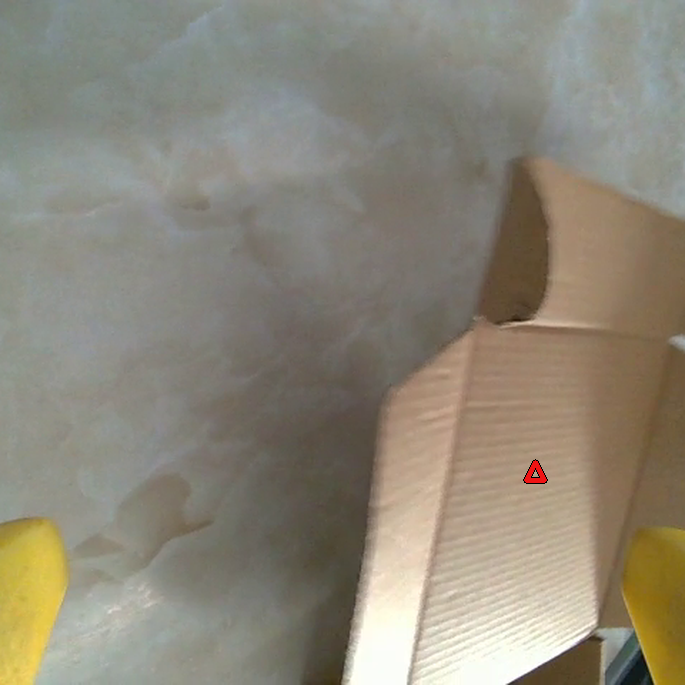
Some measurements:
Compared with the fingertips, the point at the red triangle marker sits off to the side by 70 mm right.
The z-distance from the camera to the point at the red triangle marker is 205 mm.
